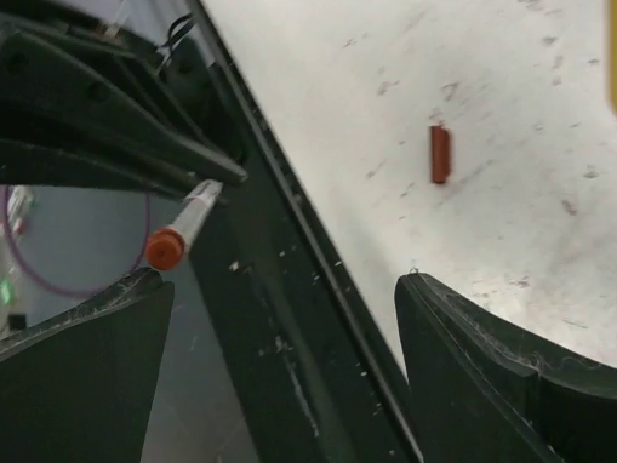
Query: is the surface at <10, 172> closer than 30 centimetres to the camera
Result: yes
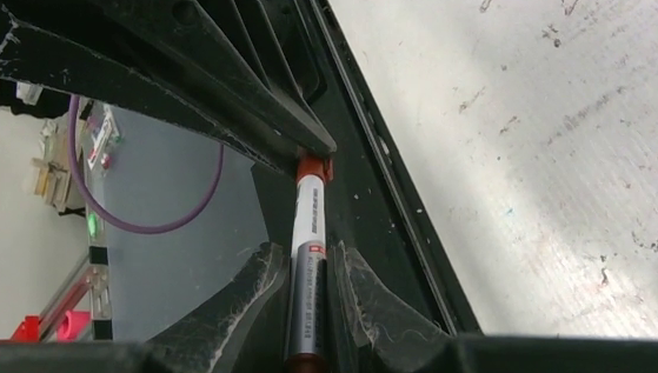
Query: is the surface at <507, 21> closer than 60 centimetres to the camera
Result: yes
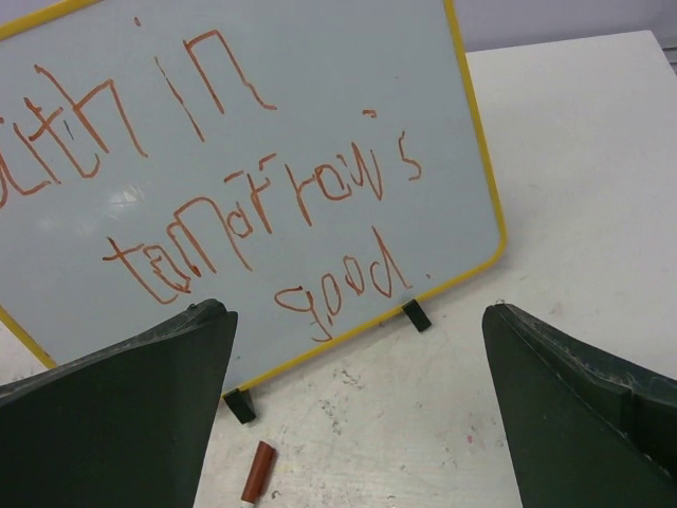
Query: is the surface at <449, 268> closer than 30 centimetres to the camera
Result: no
